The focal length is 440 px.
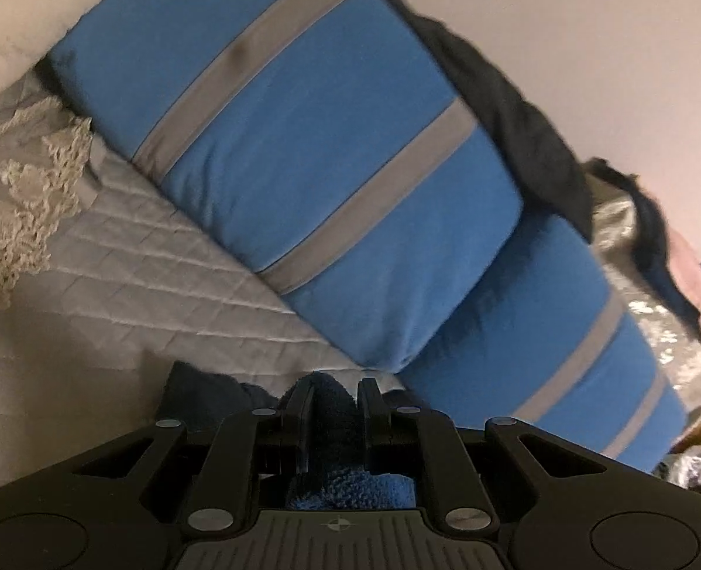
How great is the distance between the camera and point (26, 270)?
0.850ft

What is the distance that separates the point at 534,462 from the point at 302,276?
1.336ft

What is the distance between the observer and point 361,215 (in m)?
0.445

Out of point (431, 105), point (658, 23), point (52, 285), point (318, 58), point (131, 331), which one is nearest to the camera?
point (52, 285)

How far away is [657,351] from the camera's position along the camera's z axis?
68.4cm

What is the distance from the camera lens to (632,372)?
569 millimetres

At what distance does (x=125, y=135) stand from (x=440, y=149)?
0.331 metres

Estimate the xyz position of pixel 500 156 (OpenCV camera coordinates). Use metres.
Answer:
(0.183, -0.157, 0.492)

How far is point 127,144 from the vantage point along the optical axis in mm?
386

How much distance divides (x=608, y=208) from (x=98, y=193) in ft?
2.281

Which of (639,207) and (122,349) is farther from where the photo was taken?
(639,207)

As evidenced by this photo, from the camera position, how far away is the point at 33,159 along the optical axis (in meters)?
0.304

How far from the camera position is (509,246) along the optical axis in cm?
53.1

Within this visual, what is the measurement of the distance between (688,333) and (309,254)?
74.5cm

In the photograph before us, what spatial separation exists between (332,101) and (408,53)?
0.344 ft

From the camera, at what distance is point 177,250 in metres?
0.413

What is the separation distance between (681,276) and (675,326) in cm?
14.0

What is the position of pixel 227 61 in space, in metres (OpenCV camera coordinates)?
(-0.116, -0.212, 0.362)

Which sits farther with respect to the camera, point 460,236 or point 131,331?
point 460,236

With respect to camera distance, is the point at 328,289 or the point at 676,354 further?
the point at 676,354

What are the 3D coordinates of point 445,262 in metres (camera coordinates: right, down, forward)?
(0.108, -0.026, 0.488)

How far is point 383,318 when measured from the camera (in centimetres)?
49.1

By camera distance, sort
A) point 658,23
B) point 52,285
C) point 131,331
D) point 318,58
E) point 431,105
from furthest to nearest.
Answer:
point 658,23, point 431,105, point 318,58, point 131,331, point 52,285
